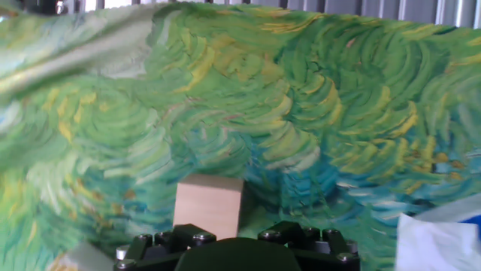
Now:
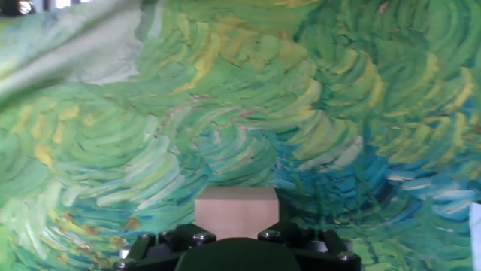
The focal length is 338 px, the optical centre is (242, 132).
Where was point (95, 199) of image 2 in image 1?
[103, 171]
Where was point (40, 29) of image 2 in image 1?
[70, 27]
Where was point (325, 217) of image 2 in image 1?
[283, 209]
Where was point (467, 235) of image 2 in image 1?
[395, 238]
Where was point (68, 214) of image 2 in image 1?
[80, 181]
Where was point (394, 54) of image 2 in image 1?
[357, 83]
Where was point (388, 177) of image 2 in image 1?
[338, 183]
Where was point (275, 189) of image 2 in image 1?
[245, 181]
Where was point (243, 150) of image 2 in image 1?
[223, 146]
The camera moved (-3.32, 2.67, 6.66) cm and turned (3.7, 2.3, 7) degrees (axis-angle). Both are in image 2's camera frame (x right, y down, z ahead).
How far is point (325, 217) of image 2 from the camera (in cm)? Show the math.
In image 1: (283, 209)
Lens distortion: small
With the camera's turn undone = (283, 209) rotated by (-3.7, -2.3, -7) degrees = (280, 227)
Shift in x = 280 - 325 = -45 px
Pixels from centre = 280 - 242 = 38 px
Depth = (focal length · move right - pixels from centre · move ahead) / shift = (338 · (-3.32) - 38 · 6.66) / (-45) = (-1122.16 - 253.08) / (-45) = -1375.24 / (-45) = 30.6 cm
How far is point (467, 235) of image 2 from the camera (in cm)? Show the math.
In image 1: (395, 238)
Lens distortion: small
With the camera's turn undone = (395, 238) rotated by (-3.7, -2.3, -7) degrees = (395, 241)
Shift in x = 395 - 467 = -72 px
Pixels from centre = 395 - 242 = 153 px
Depth = (focal length · move right - pixels from centre · move ahead) / shift = (338 · (-3.32) - 153 · 6.66) / (-72) = (-1122.16 - 1018.98) / (-72) = -2141.14 / (-72) = 29.7 cm
